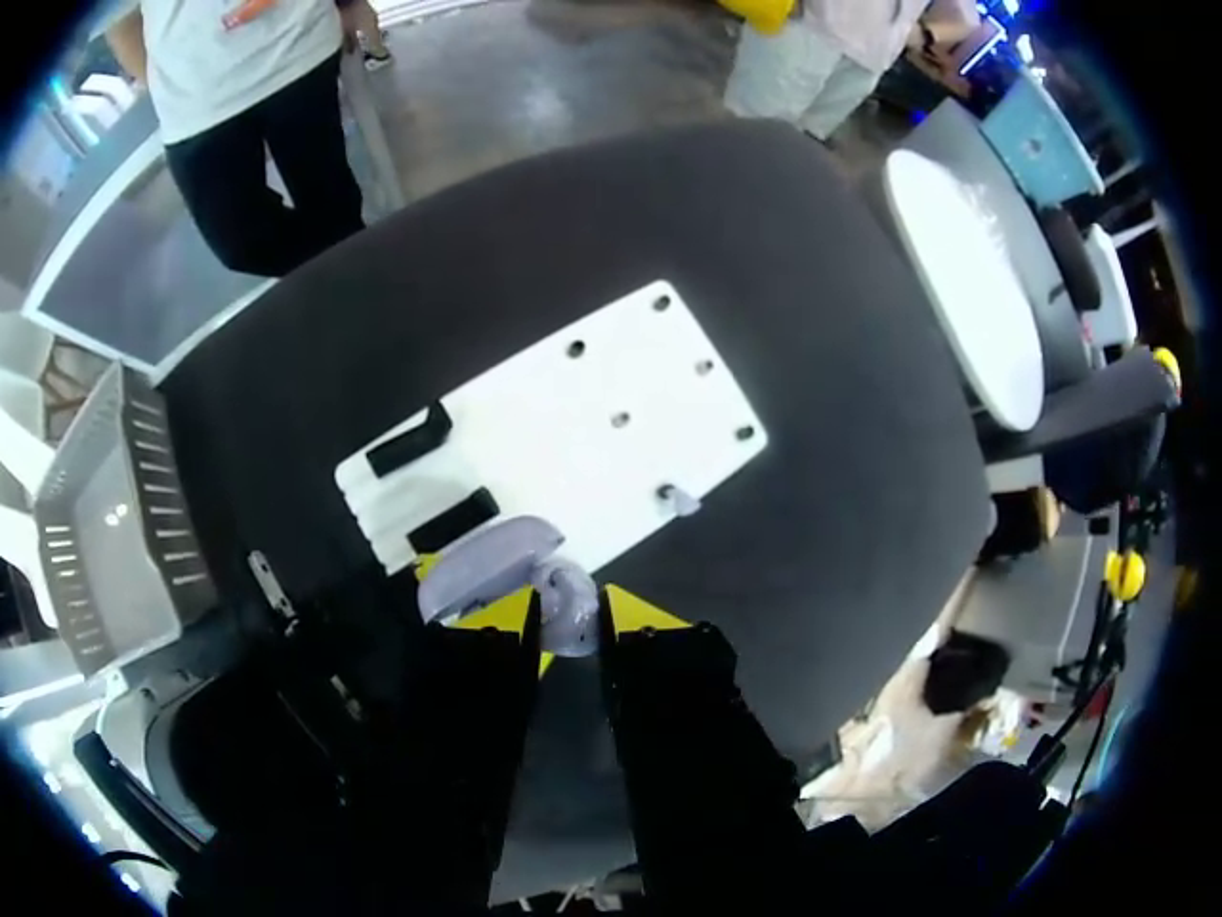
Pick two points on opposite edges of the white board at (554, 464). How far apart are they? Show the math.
Real size ≈ 15.8 cm
Endpoints: (496, 365), (610, 560)
Size in the image = √((610 − 496)² + (560 − 365)²) = 226 px
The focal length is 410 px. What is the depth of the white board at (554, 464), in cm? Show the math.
Distance = focal length × real size ÷ size in the image = 410 × 15.8 ÷ 226 = 28.7 cm
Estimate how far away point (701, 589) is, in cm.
28.3
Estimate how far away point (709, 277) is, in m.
0.32
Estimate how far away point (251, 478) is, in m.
0.24
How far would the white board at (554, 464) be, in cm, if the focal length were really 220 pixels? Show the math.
Distance = focal length × real size ÷ size in the image = 220 × 15.8 ÷ 226 = 15.4 cm
